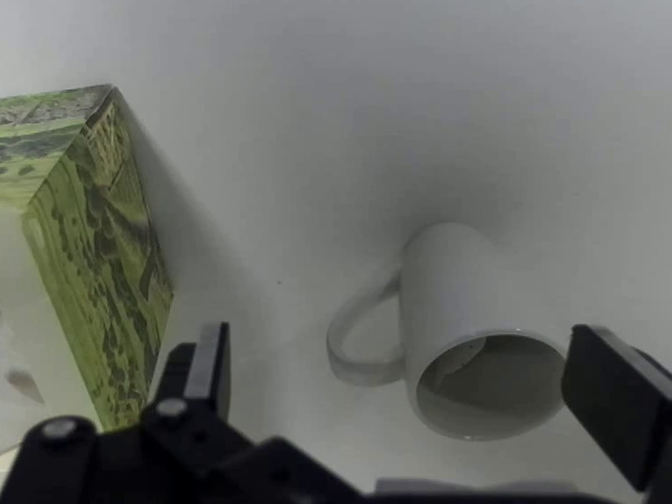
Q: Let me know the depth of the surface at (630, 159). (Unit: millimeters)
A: 341
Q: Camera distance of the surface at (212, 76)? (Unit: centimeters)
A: 30.4
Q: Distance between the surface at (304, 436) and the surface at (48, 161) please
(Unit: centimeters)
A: 28.7
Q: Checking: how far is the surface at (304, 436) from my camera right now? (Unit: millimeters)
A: 455
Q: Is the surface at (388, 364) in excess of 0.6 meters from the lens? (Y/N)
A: N.
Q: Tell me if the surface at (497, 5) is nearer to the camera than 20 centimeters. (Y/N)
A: N.
